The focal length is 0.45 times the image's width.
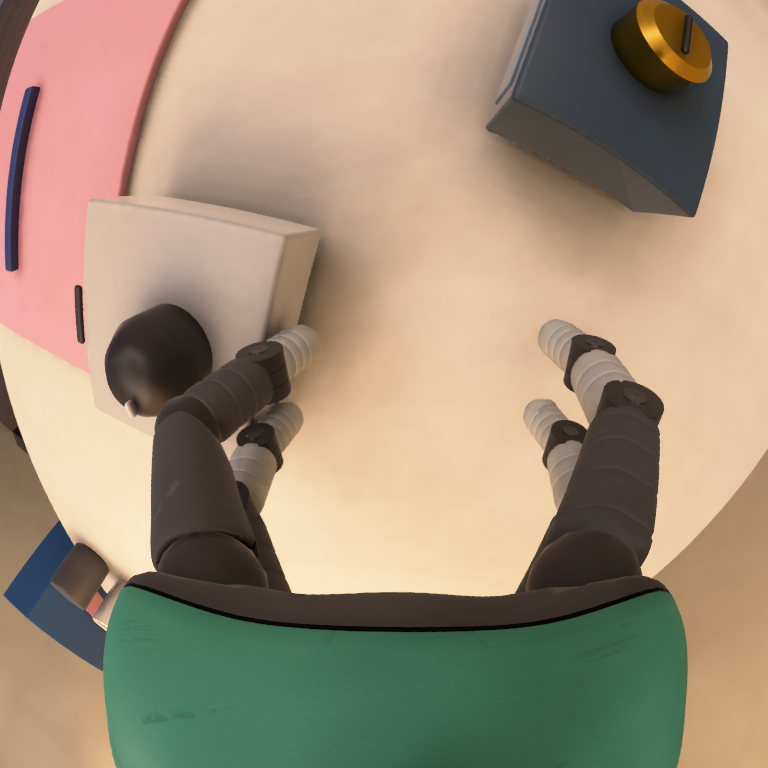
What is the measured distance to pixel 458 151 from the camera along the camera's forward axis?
12.5 cm

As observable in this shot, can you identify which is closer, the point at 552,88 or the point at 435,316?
the point at 552,88

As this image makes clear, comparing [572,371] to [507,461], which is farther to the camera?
[507,461]

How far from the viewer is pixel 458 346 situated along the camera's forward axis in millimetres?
168

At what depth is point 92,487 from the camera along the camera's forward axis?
0.272 metres

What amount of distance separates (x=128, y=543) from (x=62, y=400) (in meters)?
0.215

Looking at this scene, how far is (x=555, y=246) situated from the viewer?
0.140 meters

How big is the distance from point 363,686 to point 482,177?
6.57 inches

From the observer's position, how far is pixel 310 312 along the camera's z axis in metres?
0.167

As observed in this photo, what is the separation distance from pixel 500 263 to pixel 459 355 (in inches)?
1.99

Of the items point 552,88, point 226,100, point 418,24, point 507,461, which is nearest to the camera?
point 552,88

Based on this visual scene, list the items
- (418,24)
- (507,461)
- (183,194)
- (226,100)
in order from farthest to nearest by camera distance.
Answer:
(507,461)
(183,194)
(226,100)
(418,24)

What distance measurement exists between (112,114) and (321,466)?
260mm

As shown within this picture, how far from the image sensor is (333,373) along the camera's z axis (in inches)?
7.14

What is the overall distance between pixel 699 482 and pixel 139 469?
49.2 centimetres

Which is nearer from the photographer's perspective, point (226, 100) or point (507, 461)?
point (226, 100)

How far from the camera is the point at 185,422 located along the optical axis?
6.9cm

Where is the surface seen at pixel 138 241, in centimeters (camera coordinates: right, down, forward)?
(-9.4, -5.4, 9.9)

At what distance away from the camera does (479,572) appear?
25.9 centimetres

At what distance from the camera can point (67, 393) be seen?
213mm

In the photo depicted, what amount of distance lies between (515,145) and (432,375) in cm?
12.2

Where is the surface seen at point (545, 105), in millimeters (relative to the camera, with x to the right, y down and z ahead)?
(48, -84, 70)

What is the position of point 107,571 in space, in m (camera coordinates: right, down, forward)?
(-0.458, 0.311, 0.375)
